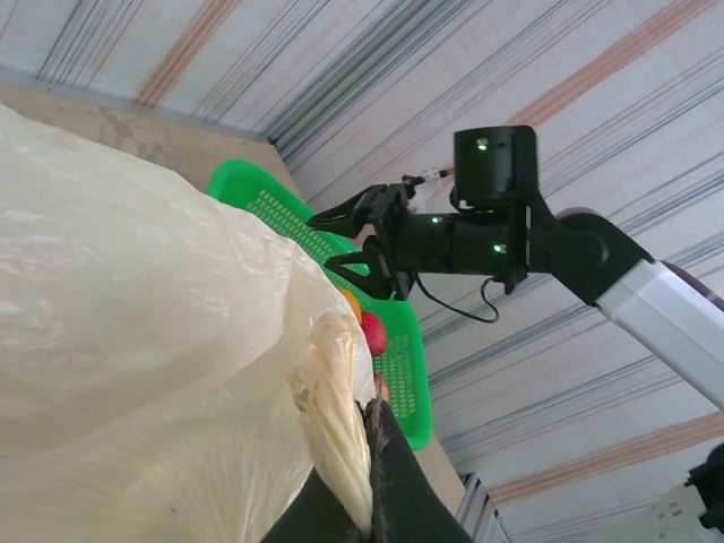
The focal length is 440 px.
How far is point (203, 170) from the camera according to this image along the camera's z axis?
2.053ft

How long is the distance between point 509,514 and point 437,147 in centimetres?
65.1

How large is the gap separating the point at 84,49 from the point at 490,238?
506mm

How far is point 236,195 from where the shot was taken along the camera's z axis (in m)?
0.54

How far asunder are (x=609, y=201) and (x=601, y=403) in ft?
1.03

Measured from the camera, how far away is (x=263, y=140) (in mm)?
845

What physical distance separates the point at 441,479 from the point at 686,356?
1.553ft

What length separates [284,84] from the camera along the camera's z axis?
759 millimetres

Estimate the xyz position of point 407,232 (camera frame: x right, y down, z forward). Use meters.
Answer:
(0.046, -0.033, 0.402)

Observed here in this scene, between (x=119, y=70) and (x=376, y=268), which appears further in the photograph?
(x=119, y=70)

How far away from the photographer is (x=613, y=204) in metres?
0.65

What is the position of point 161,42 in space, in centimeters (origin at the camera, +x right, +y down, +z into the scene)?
(-24.9, -28.7, 55.4)

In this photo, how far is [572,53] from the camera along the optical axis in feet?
2.15

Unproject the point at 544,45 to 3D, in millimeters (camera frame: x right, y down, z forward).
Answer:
(288, -342, 671)

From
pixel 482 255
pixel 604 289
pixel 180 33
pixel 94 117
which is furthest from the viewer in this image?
pixel 180 33

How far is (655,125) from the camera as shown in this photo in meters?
0.62

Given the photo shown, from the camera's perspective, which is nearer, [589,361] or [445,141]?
[589,361]

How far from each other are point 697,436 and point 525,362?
252 mm

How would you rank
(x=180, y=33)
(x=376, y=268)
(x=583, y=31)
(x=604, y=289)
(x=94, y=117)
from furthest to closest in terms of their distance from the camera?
(x=583, y=31)
(x=180, y=33)
(x=94, y=117)
(x=376, y=268)
(x=604, y=289)

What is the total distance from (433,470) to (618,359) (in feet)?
1.09

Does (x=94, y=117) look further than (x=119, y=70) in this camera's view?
No

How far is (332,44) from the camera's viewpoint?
726 mm

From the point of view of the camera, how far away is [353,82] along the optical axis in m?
0.80
